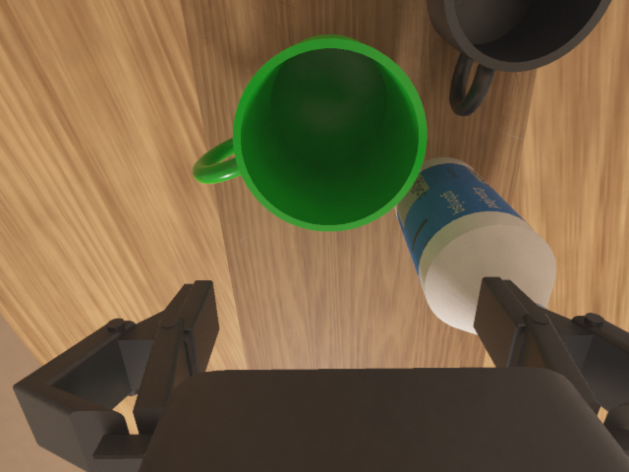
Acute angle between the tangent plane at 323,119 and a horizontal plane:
0°
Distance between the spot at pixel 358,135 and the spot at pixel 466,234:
12.3cm
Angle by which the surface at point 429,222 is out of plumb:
0°
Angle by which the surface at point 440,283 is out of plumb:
33°
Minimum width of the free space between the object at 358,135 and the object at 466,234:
3.4cm
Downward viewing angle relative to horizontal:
62°
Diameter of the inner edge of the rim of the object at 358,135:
8.3cm
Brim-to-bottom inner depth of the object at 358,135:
10.7cm
